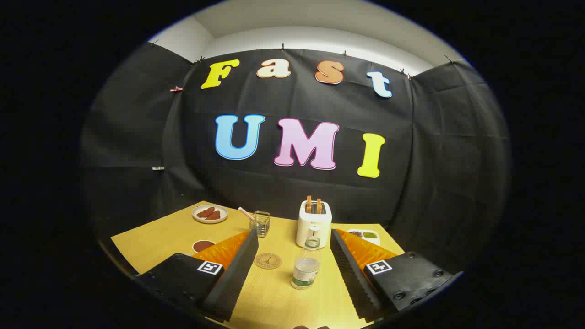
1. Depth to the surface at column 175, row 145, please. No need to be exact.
around 0.85 m
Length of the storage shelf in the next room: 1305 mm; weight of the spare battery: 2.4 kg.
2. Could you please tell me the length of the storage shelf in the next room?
The storage shelf in the next room is 1305 mm long.
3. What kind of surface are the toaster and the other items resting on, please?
They are resting on a light wooden table.
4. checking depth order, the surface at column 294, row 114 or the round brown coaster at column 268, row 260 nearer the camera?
the round brown coaster at column 268, row 260
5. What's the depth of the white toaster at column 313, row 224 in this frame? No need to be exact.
around 0.47 m
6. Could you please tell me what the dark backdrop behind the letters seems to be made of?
It seems to be made of black fabric.
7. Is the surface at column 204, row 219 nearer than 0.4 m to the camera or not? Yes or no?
no
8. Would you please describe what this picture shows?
A fisheye view shows a gripper's two fingers reaching over a table with a white toaster, a small jar and other items, in front of a dark backdrop with colourful letters.
